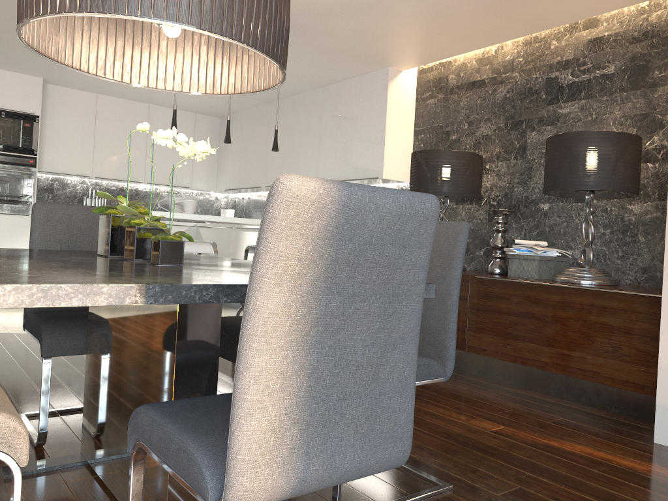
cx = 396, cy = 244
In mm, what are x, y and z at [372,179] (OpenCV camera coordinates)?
(-230, -617, 5437)

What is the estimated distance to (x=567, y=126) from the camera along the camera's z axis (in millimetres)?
4254

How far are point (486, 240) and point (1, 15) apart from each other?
14.1ft

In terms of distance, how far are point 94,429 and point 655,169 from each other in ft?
11.3

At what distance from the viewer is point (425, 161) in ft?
14.7

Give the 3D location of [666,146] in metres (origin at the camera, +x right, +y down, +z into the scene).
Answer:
(1.74, -0.63, 3.70)

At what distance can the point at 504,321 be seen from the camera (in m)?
3.73

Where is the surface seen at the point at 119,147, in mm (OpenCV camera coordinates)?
(-3485, -1220, 7212)

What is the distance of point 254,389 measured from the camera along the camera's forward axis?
36.5 inches

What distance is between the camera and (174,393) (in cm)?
149

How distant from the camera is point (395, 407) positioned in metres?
1.13

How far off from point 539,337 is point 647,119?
5.35ft

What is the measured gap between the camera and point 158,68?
1.97 meters

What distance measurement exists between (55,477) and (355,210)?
171 centimetres

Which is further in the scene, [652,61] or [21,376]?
[652,61]

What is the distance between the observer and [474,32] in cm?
433

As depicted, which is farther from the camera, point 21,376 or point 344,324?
point 21,376

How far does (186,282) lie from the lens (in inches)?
46.7

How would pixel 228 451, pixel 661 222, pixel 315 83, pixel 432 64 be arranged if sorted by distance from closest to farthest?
1. pixel 228 451
2. pixel 661 222
3. pixel 432 64
4. pixel 315 83

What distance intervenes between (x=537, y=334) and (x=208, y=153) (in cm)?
232

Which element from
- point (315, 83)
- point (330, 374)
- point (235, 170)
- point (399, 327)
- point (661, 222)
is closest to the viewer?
point (330, 374)

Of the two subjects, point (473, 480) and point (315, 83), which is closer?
point (473, 480)

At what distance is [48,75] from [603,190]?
5982 millimetres
